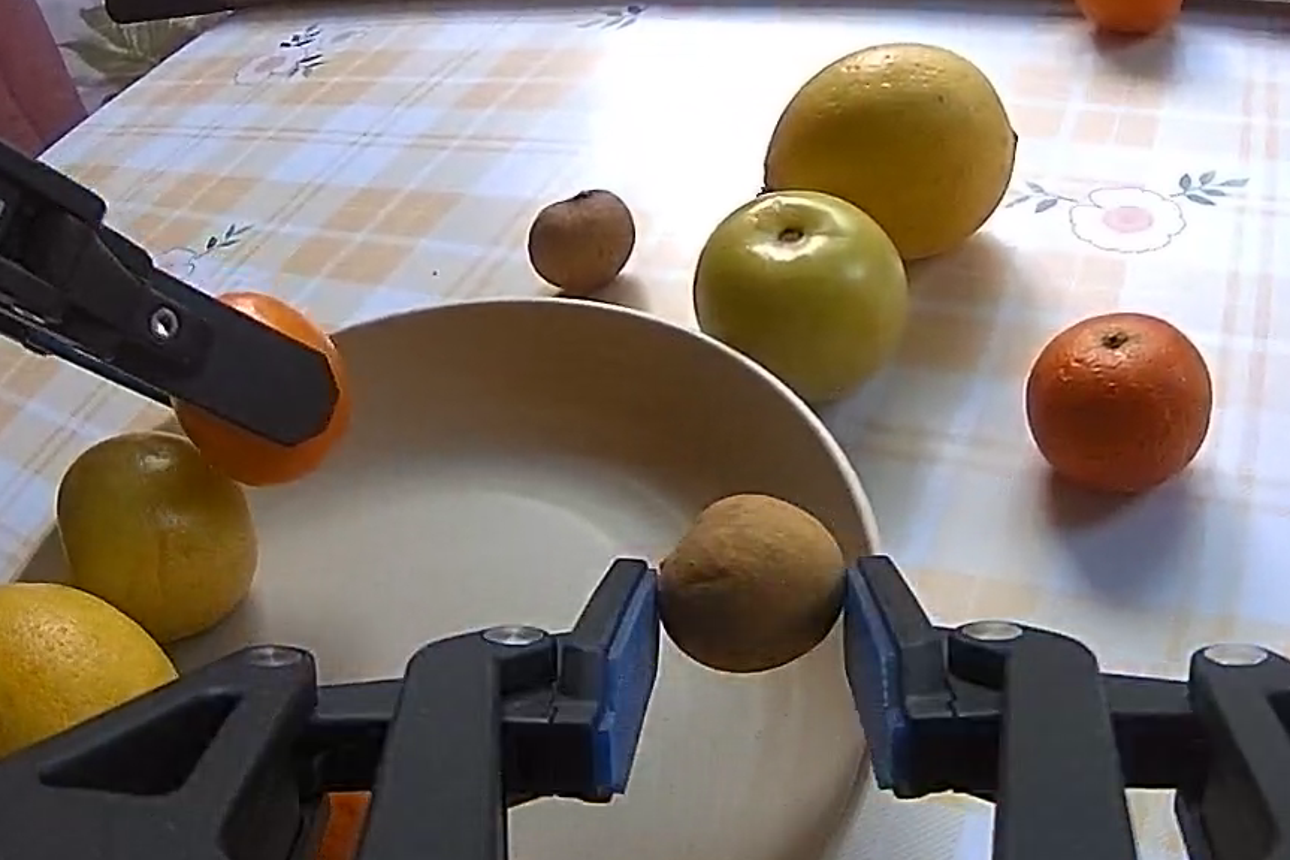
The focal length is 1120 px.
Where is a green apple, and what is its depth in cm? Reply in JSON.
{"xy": [795, 284], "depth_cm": 22.7}
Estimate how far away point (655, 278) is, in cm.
29.8
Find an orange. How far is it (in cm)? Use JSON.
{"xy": [1120, 392], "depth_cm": 19.7}
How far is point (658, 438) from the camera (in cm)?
23.2
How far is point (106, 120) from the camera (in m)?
0.490
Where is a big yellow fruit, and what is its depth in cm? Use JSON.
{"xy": [896, 129], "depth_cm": 25.1}
